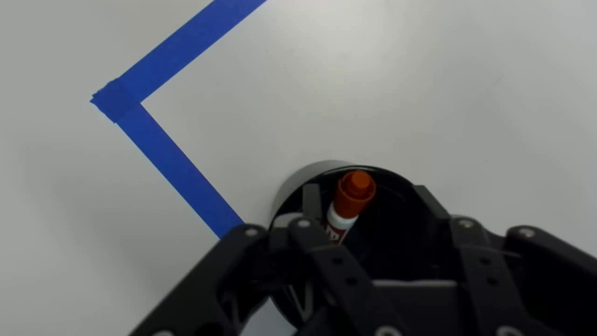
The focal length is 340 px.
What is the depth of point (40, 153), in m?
0.263
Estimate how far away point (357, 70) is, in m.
0.270
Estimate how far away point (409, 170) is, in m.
0.281
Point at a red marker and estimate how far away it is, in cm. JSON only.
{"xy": [355, 192], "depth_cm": 16.9}
